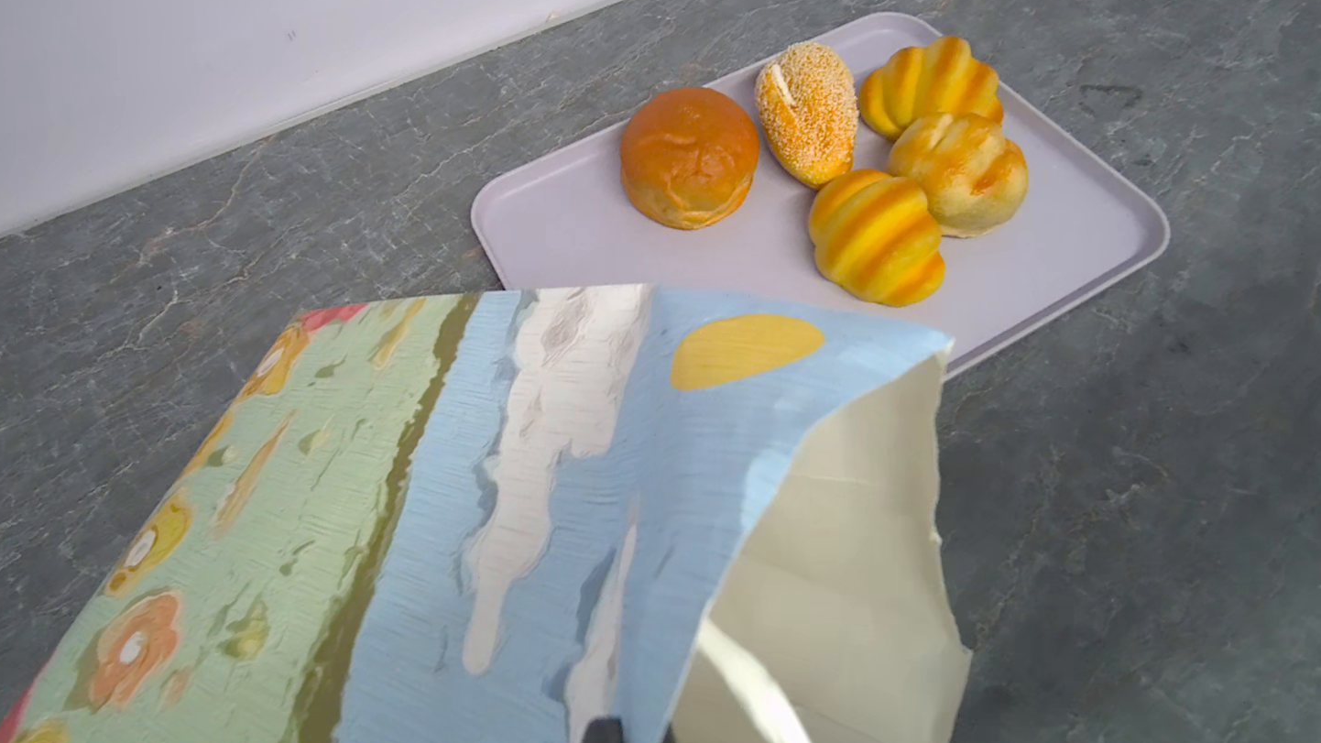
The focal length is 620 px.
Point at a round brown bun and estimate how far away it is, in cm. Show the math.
Position in the image: (693, 134)
Opposite edges: (621, 158), (758, 158)
Apparent span = 758 - 621 = 137 px
True span ≈ 8.7 cm
Distance = focal length * true span / apparent span = 620 * 8.7 / 137 = 39.4 cm
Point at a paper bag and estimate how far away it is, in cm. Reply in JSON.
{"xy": [491, 623], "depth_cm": 16.8}
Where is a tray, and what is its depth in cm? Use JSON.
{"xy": [559, 225], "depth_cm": 42.4}
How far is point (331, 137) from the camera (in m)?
0.486
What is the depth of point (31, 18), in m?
0.406
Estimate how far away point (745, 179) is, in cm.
40.2
